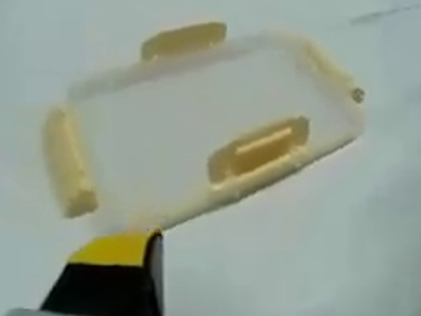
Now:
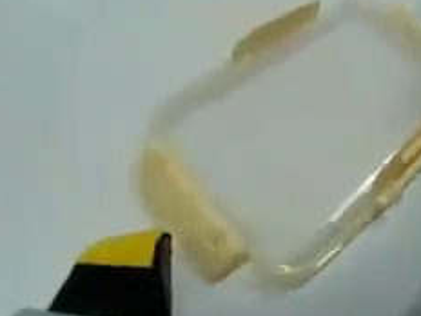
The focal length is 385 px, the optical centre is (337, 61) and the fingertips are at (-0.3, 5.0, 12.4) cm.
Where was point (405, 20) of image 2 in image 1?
[312, 55]
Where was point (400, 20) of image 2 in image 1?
[307, 54]
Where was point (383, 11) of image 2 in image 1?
[296, 45]
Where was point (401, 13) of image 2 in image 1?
[309, 48]
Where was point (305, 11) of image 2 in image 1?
[211, 30]
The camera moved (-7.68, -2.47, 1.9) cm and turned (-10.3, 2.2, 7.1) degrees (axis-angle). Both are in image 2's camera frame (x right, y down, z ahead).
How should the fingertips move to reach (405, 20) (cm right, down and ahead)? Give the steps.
Match in image 1: (312, 55)
Lens distortion: small
Without the rotation = (312, 55) rotated by (10.3, -2.2, -7.1) degrees = (292, -11)
Parallax in x = 292 - 405 = -113 px
Pixels from centre = 292 - 337 = -45 px
Depth = (focal length * move right - pixels from centre * move ahead) / parallax = (385 * (-7.68) - (-45) * 1.9) / (-113) = (-2956.8 - (-85.5)) / (-113) = -2871.3 / (-113) = 25.4 cm
Right of the camera = (x - centre x) * depth / focal length = (405 - 337) * 25.4 / 385 = 4.5 cm
Down from the camera = (y - centre y) * depth / focal length = (20 - 61) * 25.4 / 385 = -2.7 cm
Offset = (right, down, depth) - fingertips = (4.5, -2.7, 25.4) - (-0.3, 5.0, 12.4) = (4.8, -7.7, 13.0) cm
Between the fingers? no
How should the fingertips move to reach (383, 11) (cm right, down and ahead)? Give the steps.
Match in image 1: (296, 45)
Lens distortion: small
Without the rotation = (296, 45) rotated by (10.3, -2.2, -7.1) degrees = (274, -19)
Parallax in x = 274 - 383 = -109 px
Pixels from centre = 274 - 337 = -63 px
Depth = (focal length * move right - pixels from centre * move ahead) / parallax = (385 * (-7.68) - (-63) * 1.9) / (-109) = (-2956.8 - (-119.7)) / (-109) = -2837.1 / (-109) = 26.0 cm
Right of the camera = (x - centre x) * depth / focal length = (383 - 337) * 26.0 / 385 = 3.1 cm
Down from the camera = (y - centre y) * depth / focal length = (11 - 61) * 26.0 / 385 = -3.4 cm
Offset = (right, down, depth) - fingertips = (3.1, -3.4, 26.0) - (-0.3, 5.0, 12.4) = (3.4, -8.4, 13.6) cm
Between the fingers? no
